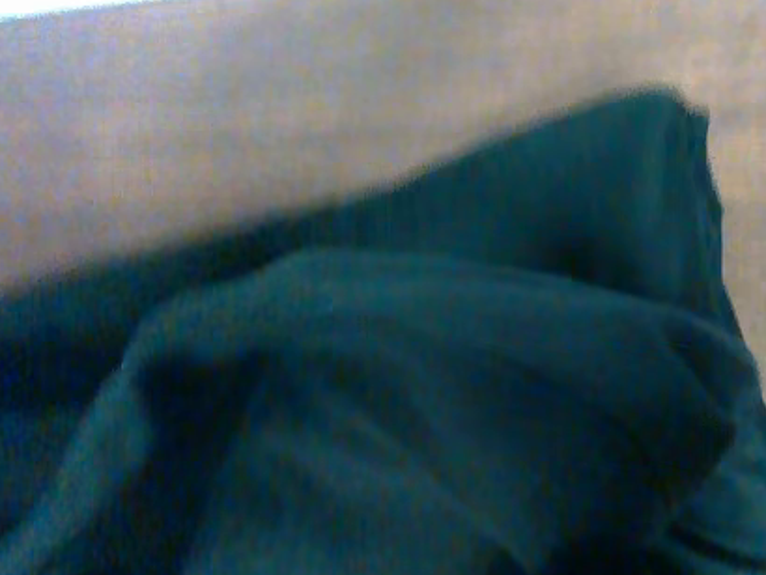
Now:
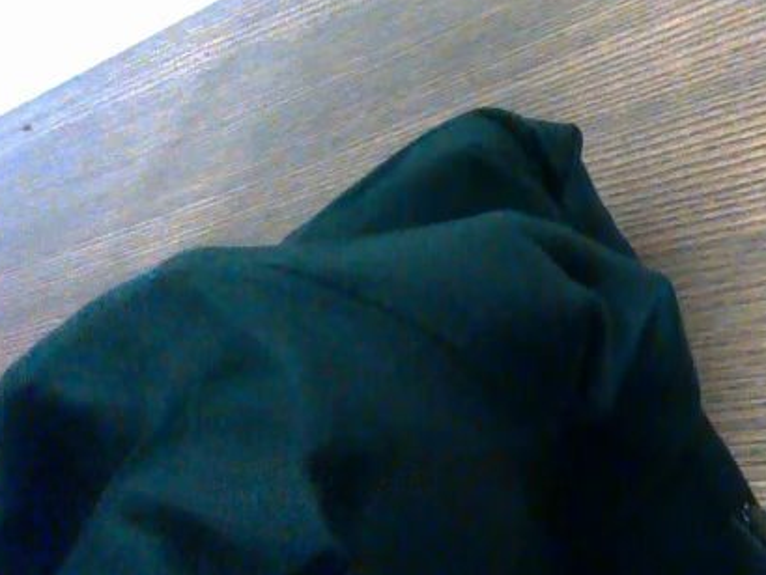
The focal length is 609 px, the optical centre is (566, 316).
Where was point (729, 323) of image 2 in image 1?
[752, 251]
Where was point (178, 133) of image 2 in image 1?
[369, 44]
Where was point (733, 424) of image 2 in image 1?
[742, 308]
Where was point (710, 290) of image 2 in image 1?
[745, 230]
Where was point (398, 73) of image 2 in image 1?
[561, 48]
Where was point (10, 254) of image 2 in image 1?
[193, 102]
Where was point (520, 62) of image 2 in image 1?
[650, 64]
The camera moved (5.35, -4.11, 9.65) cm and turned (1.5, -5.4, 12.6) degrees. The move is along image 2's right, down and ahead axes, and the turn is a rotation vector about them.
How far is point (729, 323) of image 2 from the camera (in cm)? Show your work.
In image 1: (752, 251)
Lens distortion: small
Without the rotation = (752, 251) rotated by (-1.5, 5.4, -12.6) degrees = (798, 219)
Disparity in y = 219 - 323 = -104 px
Pixels from centre = 219 - 316 = -97 px
Depth = (focal length * move down - pixels from centre * move ahead) / disparity = (609 * (-4.11) - (-97) * 9.65) / (-104) = (-2502.99 - (-936.05)) / (-104) = -1566.94 / (-104) = 15.1 cm
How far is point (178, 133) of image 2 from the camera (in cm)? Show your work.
In image 1: (369, 44)
Lens distortion: small
Without the rotation = (369, 44) rotated by (-1.5, 5.4, -12.6) degrees = (382, 112)
Disparity in x = 382 - 178 = 204 px
Pixels from centre = 382 - 566 = -184 px
Depth = (focal length * move right - pixels from centre * move ahead) / disparity = (609 * 5.35 - (-184) * 9.65) / 204 = (3258.15 - (-1775.6)) / 204 = 5033.75 / 204 = 24.7 cm
